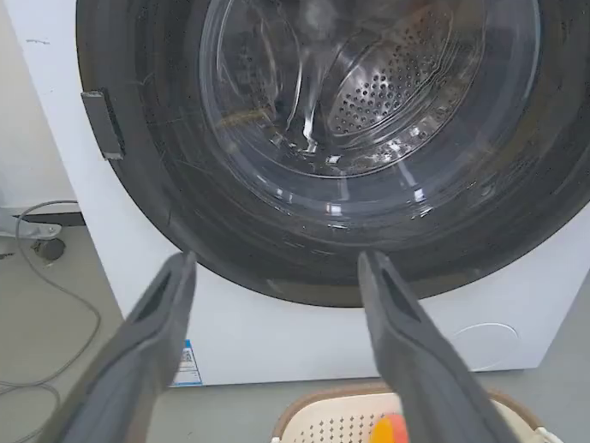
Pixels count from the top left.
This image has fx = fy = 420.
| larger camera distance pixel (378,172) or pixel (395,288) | Pixel (378,172). |
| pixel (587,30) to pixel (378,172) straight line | 8.8 inches. |
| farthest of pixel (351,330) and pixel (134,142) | Pixel (351,330). |
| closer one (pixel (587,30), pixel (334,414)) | Pixel (587,30). |
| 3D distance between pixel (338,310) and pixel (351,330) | 1.8 inches. |
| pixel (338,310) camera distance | 21.7 inches. |
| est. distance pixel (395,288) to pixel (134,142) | 13.8 inches. |
